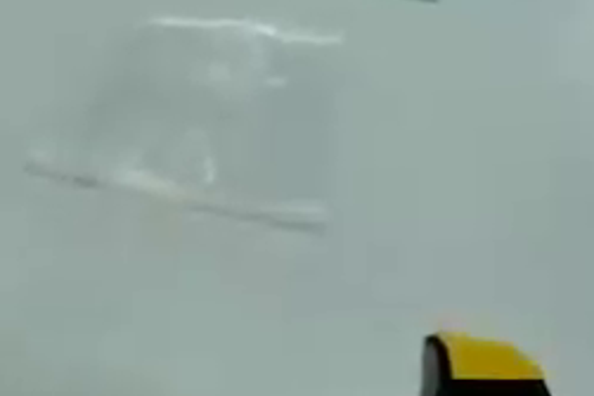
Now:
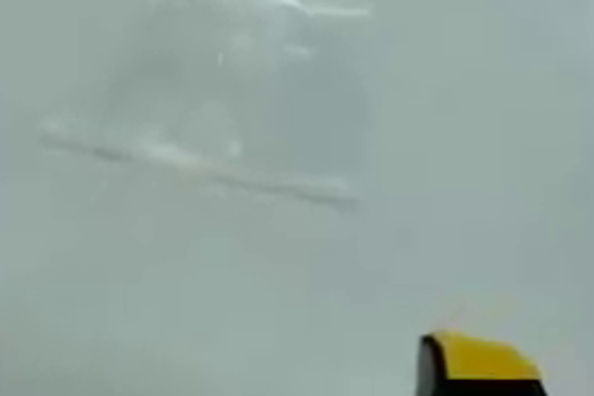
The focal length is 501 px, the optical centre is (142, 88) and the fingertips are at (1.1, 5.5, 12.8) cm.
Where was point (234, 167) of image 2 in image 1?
[211, 194]
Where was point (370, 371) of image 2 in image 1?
[348, 392]
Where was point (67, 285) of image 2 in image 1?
[49, 307]
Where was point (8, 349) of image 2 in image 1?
out of view
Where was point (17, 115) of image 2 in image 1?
out of view
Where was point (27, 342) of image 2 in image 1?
[11, 361]
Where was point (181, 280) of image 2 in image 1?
[159, 304]
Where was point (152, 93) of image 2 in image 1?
[133, 119]
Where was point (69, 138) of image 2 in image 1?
[52, 167]
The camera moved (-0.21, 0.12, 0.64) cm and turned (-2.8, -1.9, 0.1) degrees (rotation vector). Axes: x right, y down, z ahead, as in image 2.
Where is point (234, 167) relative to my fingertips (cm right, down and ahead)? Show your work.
Match in image 1: (211, 194)
Lens distortion: small
With the camera's turn undone = (211, 194) rotated by (2.8, 1.9, -0.1) degrees = (227, 169)
Disparity in x = 227 - 234 = -7 px, too small to triangulate
Depth: about 25.1 cm
Right of the camera = (x - centre x) * depth / focal length = (234 - 142) * 25.1 / 501 = 4.6 cm
Down from the camera = (y - centre y) * depth / focal length = (167 - 88) * 25.1 / 501 = 4.0 cm
From the fingertips = (right, down, depth) - fingertips = (4.6, 4.0, 25.1) - (1.1, 5.5, 12.8) = (3.5, -1.5, 12.3) cm
Between the fingers? no
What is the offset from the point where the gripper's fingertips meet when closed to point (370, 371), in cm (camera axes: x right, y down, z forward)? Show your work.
Match in image 1: (348, 392)
Lens distortion: too large to triangulate
Depth: about 15.1 cm
Right of the camera: about 8.5 cm
Down from the camera: about 10.5 cm
From the fingertips = (right, down, depth) - fingertips = (8.5, 10.5, 15.1) - (1.1, 5.5, 12.8) = (7.4, 5.0, 2.3) cm
Between the fingers? no
